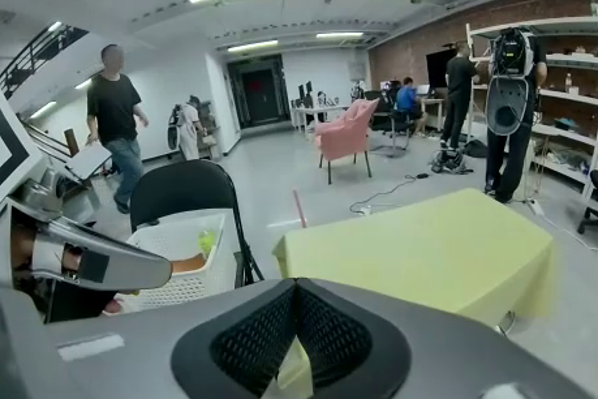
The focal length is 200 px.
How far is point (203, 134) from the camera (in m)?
3.57
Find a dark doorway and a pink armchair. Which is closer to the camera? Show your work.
Dark doorway: at (258, 82), depth ≈ 524.6 cm
Pink armchair: at (339, 138), depth ≈ 201.4 cm
Depths: 201.4 < 524.6
Answer: pink armchair
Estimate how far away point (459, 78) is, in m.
2.11
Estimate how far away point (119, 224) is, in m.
1.84
